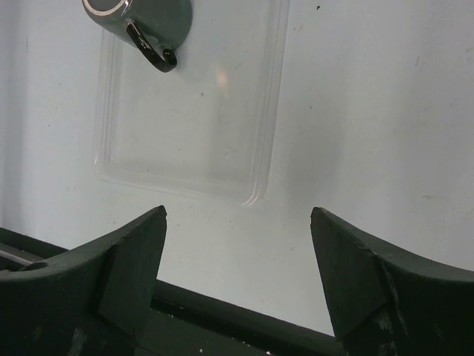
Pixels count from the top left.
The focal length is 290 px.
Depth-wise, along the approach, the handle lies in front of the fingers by 22.8 cm.
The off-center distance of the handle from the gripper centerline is 8.3 cm to the left.
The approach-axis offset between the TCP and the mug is 24.7 cm.
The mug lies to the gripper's left.
